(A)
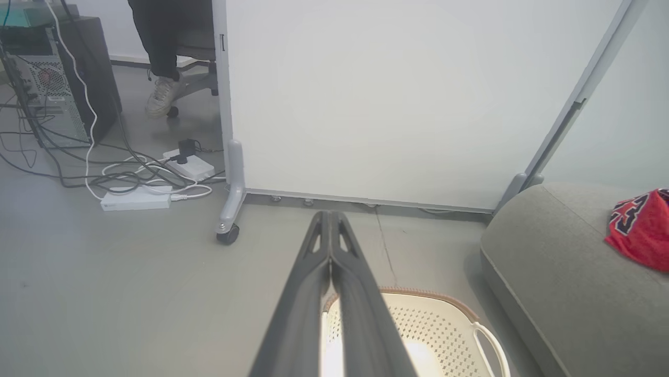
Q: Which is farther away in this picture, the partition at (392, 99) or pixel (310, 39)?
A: partition at (392, 99)
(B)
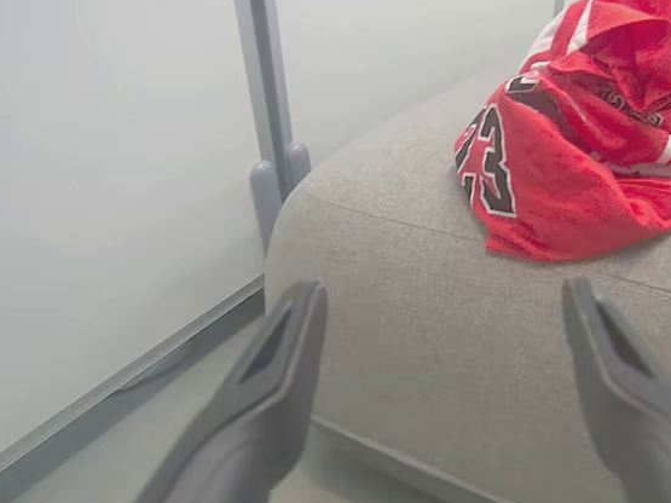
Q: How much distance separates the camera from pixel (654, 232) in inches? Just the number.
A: 13.7
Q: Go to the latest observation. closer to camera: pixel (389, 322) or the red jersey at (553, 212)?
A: red jersey at (553, 212)
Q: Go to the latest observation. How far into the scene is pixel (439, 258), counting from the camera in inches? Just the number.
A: 16.8
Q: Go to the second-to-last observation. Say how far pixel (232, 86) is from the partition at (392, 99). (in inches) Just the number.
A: 16.9
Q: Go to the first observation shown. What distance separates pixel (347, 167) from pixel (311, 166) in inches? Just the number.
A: 4.6
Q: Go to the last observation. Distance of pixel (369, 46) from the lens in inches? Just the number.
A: 38.5
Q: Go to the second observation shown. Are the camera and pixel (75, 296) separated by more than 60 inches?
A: No.
